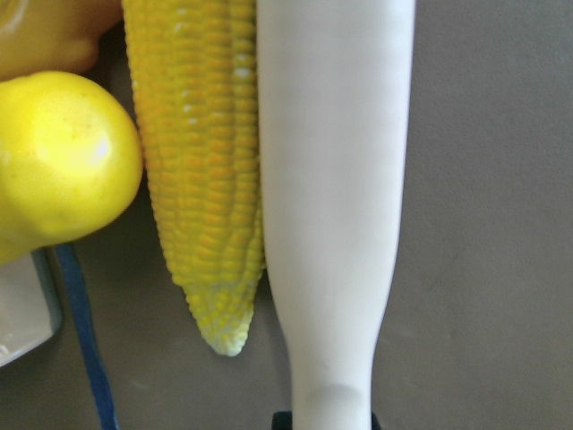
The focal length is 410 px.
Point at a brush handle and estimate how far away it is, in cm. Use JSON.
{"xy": [335, 57], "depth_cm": 9.0}
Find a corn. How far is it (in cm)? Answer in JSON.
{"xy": [192, 57], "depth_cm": 11.5}
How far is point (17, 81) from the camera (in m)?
0.129
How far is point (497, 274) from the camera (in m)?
0.166
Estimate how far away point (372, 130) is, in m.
0.093
